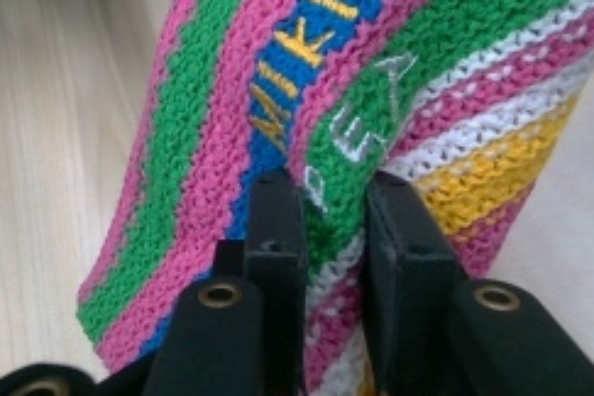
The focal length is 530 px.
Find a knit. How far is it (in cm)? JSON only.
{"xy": [402, 6], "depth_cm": 8.2}
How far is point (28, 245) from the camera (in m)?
0.225
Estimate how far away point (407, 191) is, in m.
0.083
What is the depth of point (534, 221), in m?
0.177
